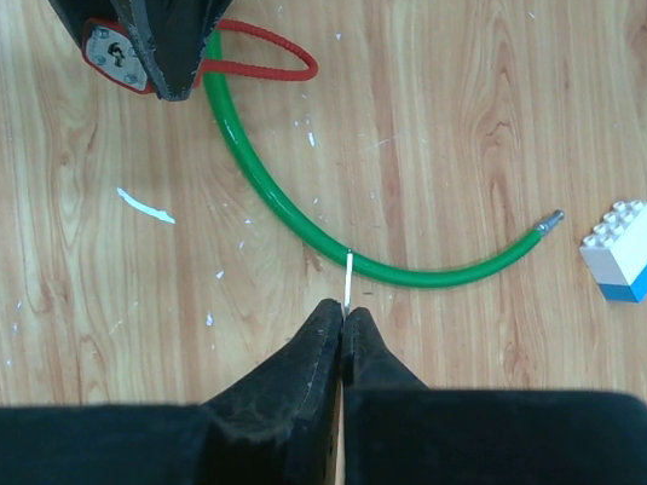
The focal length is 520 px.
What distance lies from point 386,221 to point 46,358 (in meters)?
0.21

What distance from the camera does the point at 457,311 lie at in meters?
0.37

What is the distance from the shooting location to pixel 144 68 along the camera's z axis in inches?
7.44

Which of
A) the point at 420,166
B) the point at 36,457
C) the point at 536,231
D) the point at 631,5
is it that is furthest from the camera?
the point at 631,5

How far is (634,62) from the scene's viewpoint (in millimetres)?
448

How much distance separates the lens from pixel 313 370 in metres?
0.10

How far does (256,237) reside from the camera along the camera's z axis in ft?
1.03

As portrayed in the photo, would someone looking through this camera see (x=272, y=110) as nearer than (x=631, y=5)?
Yes

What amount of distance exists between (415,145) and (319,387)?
0.955 feet

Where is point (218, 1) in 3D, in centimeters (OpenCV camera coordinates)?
(-3.8, -8.7, 19.2)

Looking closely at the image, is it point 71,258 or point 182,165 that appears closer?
point 71,258

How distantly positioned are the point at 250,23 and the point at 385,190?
0.431 ft

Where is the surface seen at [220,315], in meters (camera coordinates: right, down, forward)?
(-0.058, 0.042, 0.305)

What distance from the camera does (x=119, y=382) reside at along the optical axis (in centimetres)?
28.4

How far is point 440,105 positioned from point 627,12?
0.759 ft

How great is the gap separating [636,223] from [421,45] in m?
0.23

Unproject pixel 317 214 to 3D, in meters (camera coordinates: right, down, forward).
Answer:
(-0.003, -0.017, 0.329)

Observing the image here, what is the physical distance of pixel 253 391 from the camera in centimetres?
8.7

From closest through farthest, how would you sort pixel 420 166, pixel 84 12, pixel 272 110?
pixel 84 12, pixel 272 110, pixel 420 166

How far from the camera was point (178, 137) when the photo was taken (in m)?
0.30

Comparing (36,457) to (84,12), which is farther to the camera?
(84,12)

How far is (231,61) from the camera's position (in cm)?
29.5

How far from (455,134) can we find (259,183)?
15.4cm
